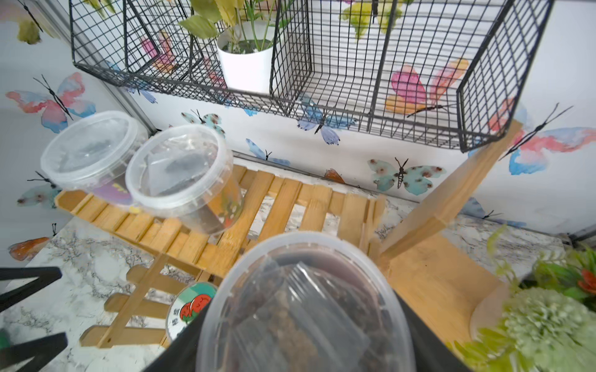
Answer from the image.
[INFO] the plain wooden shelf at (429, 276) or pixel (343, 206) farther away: the plain wooden shelf at (429, 276)
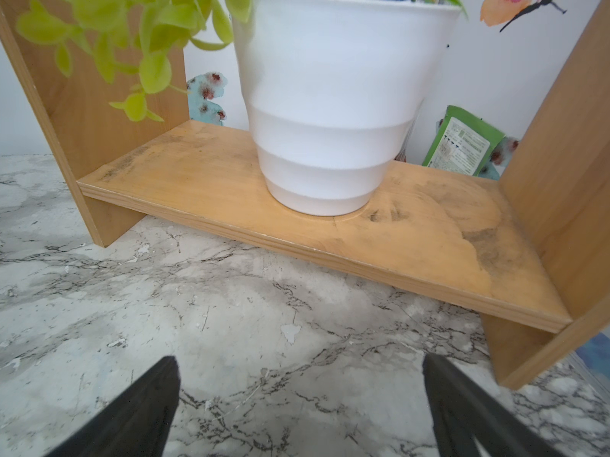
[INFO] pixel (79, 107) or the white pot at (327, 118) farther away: pixel (79, 107)
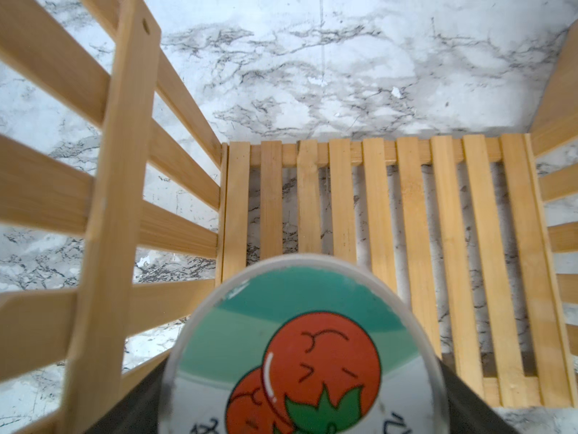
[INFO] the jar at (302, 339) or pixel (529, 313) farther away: pixel (529, 313)
